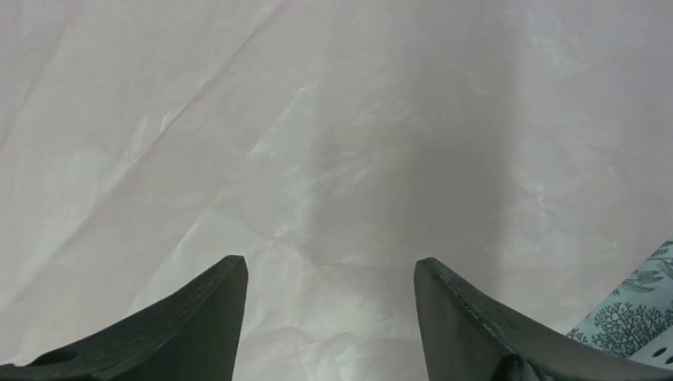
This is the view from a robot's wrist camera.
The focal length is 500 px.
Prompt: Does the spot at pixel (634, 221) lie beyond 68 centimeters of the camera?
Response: No

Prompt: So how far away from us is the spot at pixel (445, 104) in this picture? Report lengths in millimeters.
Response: 302

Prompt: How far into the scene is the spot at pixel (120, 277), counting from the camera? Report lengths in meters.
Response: 0.332

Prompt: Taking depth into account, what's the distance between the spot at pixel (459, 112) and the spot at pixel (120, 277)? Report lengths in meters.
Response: 0.246

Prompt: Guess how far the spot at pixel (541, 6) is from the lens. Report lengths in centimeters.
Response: 29.6

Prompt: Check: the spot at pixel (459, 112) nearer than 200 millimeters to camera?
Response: No

